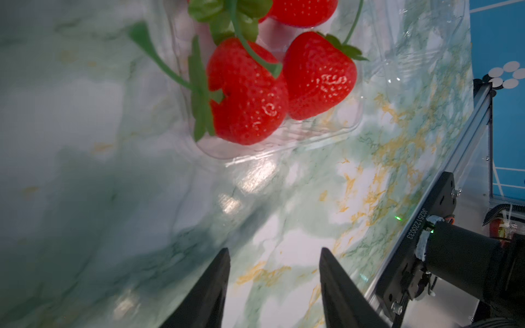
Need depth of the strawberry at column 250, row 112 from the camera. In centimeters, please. 7.4 cm
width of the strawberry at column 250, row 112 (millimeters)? 26 mm
